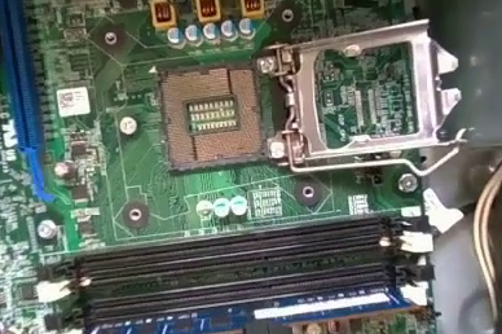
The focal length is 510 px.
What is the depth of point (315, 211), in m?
0.222
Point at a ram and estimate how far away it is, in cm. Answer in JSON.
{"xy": [153, 328], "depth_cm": 20.9}
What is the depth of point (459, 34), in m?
0.190
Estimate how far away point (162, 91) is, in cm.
21.6
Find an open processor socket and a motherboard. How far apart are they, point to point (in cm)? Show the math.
Open processor socket: pixel (211, 117), depth ≈ 21.7 cm
Motherboard: pixel (126, 180), depth ≈ 22.0 cm
Difference across the image ≈ 4.6 cm
Depth difference = 22.0 - 21.7 = 0.3 cm
Straight-line distance = sqrt(difference across the image^2 + depth difference^2) = sqrt(4.6^2 + 0.3^2) = 4.6 cm
